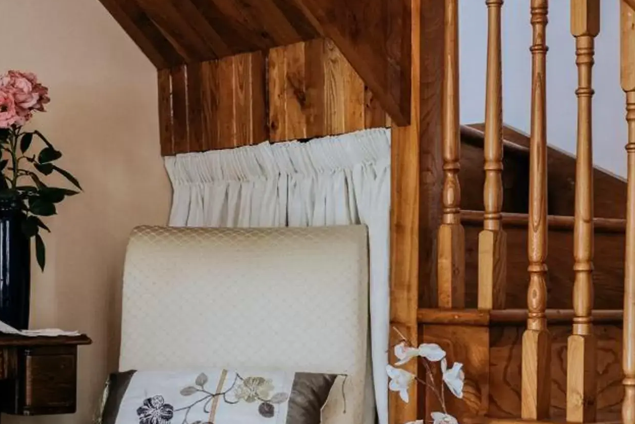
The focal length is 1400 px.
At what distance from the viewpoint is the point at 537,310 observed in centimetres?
270

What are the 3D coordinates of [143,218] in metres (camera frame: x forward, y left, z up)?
(3.64, 0.45, -0.02)

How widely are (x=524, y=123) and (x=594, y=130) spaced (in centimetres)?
41

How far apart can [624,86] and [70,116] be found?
1507mm

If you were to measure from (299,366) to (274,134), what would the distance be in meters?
0.63

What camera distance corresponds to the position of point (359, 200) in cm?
311

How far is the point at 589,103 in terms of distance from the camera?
105 inches

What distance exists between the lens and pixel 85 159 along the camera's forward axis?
3524 mm

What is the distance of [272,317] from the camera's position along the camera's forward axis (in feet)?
9.93

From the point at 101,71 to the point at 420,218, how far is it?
106 cm

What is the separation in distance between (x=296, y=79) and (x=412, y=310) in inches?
25.7

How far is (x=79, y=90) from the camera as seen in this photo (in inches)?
139

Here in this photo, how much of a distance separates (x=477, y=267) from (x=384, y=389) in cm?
33

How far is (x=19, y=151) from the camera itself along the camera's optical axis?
11.1ft

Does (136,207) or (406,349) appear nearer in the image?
(406,349)

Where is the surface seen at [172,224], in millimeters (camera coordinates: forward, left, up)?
(3660, 379, -33)

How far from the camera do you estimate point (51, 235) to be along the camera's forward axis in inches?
136

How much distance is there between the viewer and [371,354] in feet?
9.93

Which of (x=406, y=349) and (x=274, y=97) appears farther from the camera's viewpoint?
(x=274, y=97)

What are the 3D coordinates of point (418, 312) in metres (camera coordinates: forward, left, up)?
(2.95, -0.21, -0.21)
